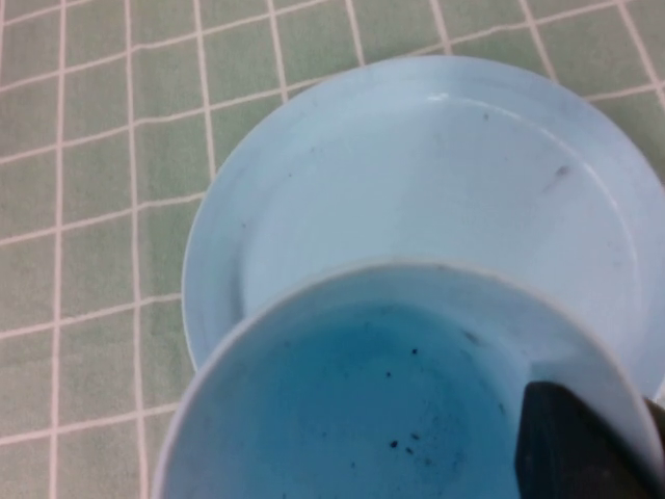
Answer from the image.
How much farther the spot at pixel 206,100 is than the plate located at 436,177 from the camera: 5 cm.
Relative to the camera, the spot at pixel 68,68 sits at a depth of 34 cm.
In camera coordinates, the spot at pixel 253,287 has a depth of 27 cm.
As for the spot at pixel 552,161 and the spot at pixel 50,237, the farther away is the spot at pixel 50,237.
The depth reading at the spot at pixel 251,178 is 28 cm.
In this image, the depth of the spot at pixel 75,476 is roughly 26 cm.
